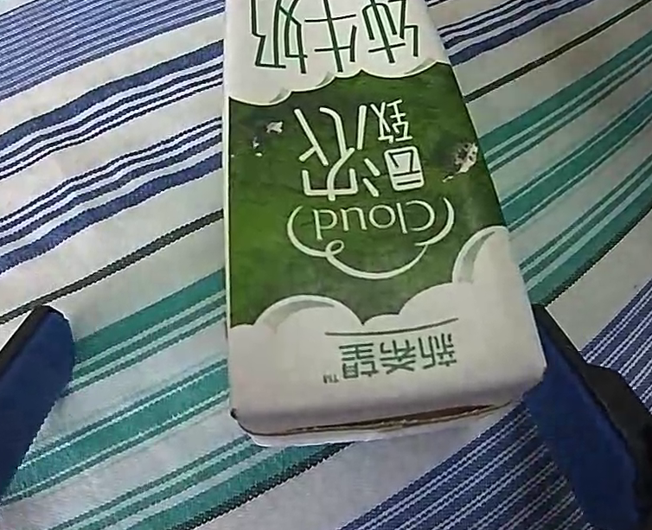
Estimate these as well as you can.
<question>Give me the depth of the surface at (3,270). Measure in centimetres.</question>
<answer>12 centimetres.</answer>
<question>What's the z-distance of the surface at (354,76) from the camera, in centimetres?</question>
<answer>10 centimetres.</answer>
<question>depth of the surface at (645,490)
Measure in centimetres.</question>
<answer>6 centimetres.</answer>
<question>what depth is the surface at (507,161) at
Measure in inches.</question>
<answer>6 inches.</answer>
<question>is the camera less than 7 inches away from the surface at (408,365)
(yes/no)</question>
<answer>Yes.</answer>
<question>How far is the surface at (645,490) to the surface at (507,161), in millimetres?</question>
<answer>101 millimetres.</answer>
